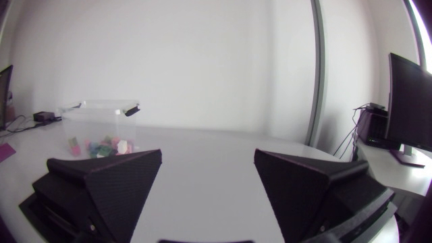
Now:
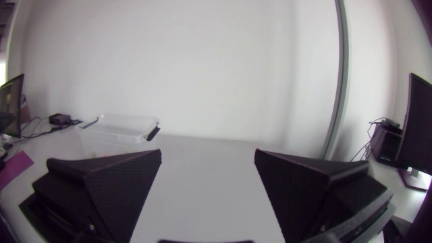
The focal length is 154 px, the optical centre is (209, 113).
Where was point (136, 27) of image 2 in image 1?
[122, 22]
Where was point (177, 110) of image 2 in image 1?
[158, 101]
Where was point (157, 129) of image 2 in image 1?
[137, 109]
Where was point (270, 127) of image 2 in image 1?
[251, 117]
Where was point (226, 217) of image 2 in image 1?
[209, 195]
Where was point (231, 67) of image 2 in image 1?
[211, 58]
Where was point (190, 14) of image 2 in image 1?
[172, 9]
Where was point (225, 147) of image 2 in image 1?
[206, 135]
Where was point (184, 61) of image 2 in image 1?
[165, 53]
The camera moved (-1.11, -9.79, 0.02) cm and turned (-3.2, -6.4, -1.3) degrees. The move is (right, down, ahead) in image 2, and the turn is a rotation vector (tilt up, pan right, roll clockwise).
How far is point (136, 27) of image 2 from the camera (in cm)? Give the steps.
Match in image 1: (122, 22)
Lens distortion: too large to triangulate
Estimated depth ≈ 68.7 cm
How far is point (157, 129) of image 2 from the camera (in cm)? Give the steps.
Match in image 1: (137, 109)
Lens distortion: too large to triangulate
Estimated depth ≈ 48.7 cm
